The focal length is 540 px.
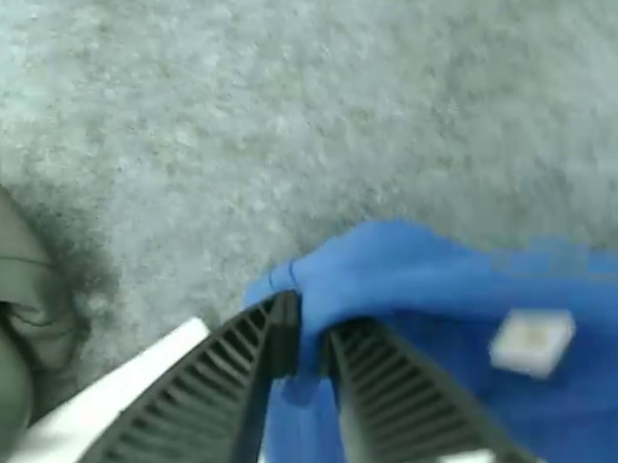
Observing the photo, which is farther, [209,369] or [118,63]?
[118,63]

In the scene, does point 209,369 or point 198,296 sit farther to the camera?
point 198,296

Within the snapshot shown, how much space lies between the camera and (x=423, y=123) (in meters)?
0.176

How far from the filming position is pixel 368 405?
3.55 inches

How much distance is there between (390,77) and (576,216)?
7.5 centimetres

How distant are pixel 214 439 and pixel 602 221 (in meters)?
0.146

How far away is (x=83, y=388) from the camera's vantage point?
166mm

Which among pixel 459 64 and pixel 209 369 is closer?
pixel 209 369

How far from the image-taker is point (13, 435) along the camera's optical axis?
143 millimetres

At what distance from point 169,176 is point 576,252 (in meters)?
0.132

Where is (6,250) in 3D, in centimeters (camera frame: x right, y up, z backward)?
(-8.0, -0.5, -14.9)

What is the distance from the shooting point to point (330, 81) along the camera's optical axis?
0.178 m

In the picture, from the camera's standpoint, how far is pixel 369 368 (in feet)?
0.327

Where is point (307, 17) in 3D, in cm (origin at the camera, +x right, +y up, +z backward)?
(-0.1, 7.1, -18.0)

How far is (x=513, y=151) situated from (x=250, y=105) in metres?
0.087

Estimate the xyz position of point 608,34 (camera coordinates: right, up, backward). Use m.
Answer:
(0.102, 0.067, -0.179)

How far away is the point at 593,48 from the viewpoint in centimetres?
17.9

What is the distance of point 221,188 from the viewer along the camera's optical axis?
173 mm

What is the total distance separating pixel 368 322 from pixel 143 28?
0.126 metres

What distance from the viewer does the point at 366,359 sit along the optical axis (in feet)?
0.336
